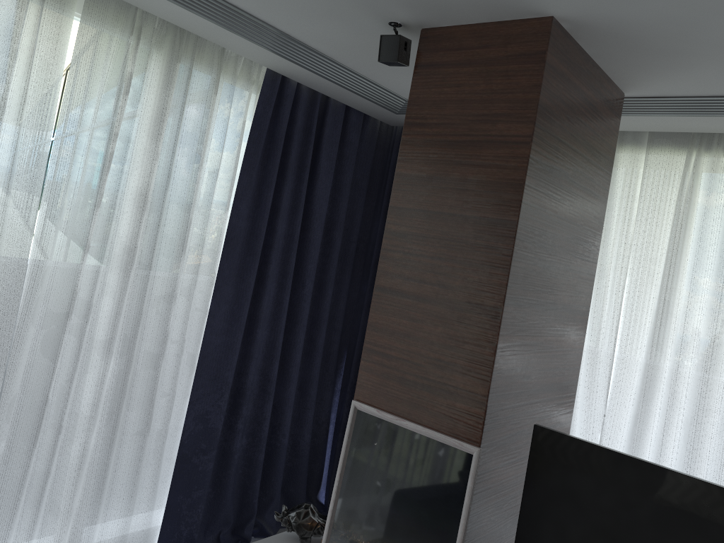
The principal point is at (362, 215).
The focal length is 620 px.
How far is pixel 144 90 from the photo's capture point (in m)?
2.78

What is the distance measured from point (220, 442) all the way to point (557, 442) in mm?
2052

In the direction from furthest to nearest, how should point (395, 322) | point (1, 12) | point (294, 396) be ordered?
point (294, 396)
point (1, 12)
point (395, 322)

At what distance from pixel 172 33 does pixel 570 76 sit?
174 cm

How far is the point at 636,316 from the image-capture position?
307 cm

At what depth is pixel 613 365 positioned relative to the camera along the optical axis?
3104 millimetres

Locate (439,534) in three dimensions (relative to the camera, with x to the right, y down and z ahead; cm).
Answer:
(23, 96, 189)

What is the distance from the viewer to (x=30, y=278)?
2.44 meters

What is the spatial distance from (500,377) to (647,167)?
1.75 metres

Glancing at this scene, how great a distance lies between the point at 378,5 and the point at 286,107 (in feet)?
4.27

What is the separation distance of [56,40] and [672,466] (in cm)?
325

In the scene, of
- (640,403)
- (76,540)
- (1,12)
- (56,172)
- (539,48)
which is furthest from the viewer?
(640,403)

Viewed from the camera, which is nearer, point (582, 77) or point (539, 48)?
point (539, 48)

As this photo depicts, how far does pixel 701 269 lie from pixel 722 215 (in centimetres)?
27

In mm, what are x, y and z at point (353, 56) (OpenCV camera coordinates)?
(-36, -698, 2744)

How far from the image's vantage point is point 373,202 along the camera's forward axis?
4057mm

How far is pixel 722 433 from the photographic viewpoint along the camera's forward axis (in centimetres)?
278

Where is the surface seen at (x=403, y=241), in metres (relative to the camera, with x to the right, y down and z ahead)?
(0.14, 0.09, 2.17)

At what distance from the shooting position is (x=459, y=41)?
215 cm

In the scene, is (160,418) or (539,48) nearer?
(539,48)

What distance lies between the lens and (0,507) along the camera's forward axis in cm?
246

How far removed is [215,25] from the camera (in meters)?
2.66

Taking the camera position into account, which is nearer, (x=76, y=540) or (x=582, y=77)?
(x=582, y=77)
